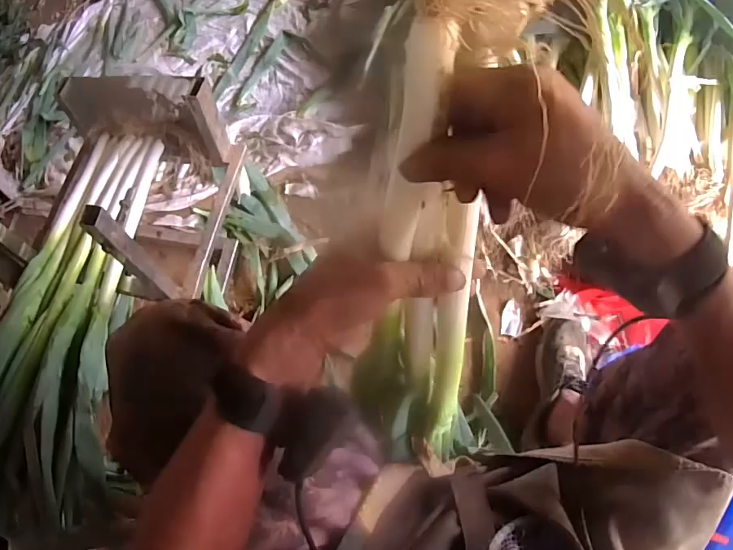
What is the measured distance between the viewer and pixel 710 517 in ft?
1.198

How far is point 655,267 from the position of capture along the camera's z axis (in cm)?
23.1

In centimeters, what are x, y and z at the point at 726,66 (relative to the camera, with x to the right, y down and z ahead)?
(69.2, -39.4, 71.2)

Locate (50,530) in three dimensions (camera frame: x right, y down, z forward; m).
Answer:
(-0.453, 0.372, 0.546)

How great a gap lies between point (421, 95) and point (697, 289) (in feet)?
0.585

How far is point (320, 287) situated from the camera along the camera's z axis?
12.50 inches

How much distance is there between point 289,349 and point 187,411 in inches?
5.55

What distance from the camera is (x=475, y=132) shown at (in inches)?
10.24

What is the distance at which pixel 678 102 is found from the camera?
713 mm

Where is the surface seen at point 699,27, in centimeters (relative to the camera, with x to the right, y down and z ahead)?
(65.4, -47.9, 73.0)

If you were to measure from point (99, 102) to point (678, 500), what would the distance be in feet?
3.258

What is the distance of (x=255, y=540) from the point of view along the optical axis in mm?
403

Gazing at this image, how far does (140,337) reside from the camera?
389 mm

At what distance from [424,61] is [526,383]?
718 millimetres

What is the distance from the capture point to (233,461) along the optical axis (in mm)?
313

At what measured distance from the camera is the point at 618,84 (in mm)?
752
